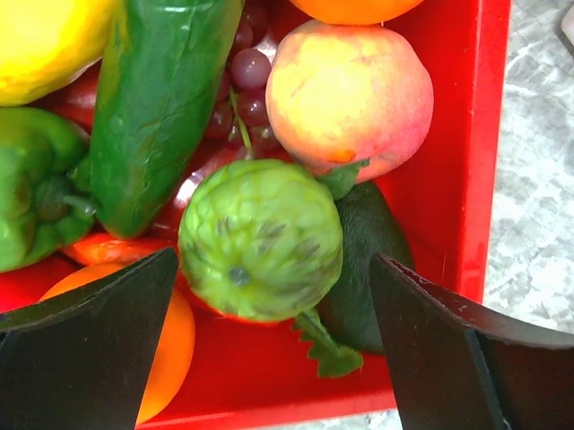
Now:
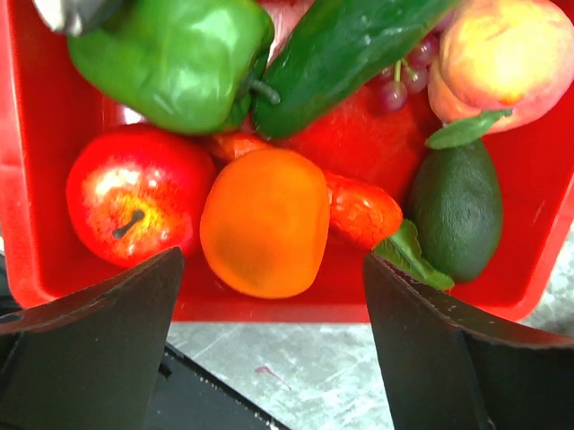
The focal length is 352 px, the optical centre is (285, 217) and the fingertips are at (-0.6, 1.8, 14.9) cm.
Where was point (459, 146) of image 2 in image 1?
[337, 201]
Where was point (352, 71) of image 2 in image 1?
[131, 175]
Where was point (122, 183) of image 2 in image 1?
out of view
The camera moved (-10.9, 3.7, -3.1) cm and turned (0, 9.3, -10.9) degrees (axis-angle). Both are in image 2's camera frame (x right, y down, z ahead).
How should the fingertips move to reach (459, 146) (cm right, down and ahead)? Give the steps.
In image 1: (337, 201)
Lens distortion: small
With the camera's turn undone = (337, 201) rotated by (0, -9.3, 10.9) degrees = (282, 206)
Parallax in x = 282 - 459 = -177 px
Pixels from centre = 282 - 285 = -3 px
Depth = (focal length · move right - pixels from centre · move ahead) / parallax = (352 · (-10.9) - (-3) · (-3.1)) / (-177) = (-3836.8 - 9.3) / (-177) = -3846.1 / (-177) = 21.7 cm
Right of the camera = (x - centre x) · depth / focal length = (459 - 285) · 21.7 / 352 = 10.7 cm
Down from the camera = (y - centre y) · depth / focal length = (146 - 217) · 21.7 / 352 = -4.4 cm
Offset = (right, down, depth) - fingertips = (10.7, -4.4, 21.7) - (-0.6, 1.8, 14.9) = (11.3, -6.2, 6.8) cm
Between the fingers? no
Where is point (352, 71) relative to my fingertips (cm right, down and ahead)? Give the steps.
In image 1: (131, 175)
Lens distortion: small
With the camera's turn undone = (131, 175) rotated by (0, -9.3, 10.9) degrees = (70, 135)
Parallax in x = 70 - 352 = -282 px
Pixels from centre = 70 - 285 = -215 px
Depth = (focal length · move right - pixels from centre · move ahead) / parallax = (352 · (-10.9) - (-215) · (-3.1)) / (-282) = (-3836.8 - 666.5) / (-282) = -4503.3 / (-282) = 16.0 cm
Right of the camera = (x - centre x) · depth / focal length = (352 - 285) · 16.0 / 352 = 3.0 cm
Down from the camera = (y - centre y) · depth / focal length = (71 - 217) · 16.0 / 352 = -6.6 cm
Offset = (right, down, depth) - fingertips = (3.0, -6.6, 16.0) - (-0.6, 1.8, 14.9) = (3.6, -8.4, 1.1) cm
Between the fingers? no
